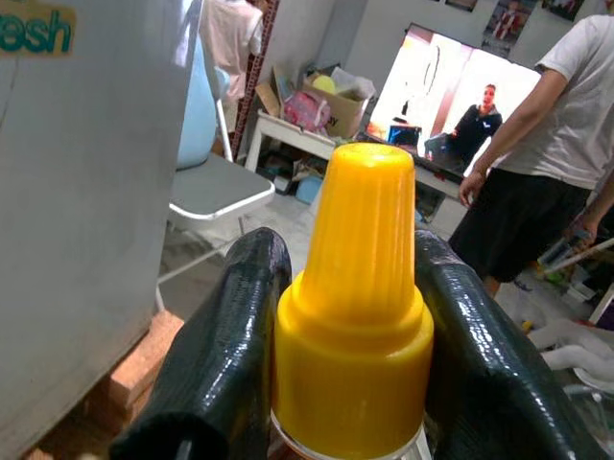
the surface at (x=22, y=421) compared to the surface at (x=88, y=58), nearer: surface at (x=88, y=58)
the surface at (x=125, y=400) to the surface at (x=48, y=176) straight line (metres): 0.508
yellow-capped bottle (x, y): (x=353, y=308)
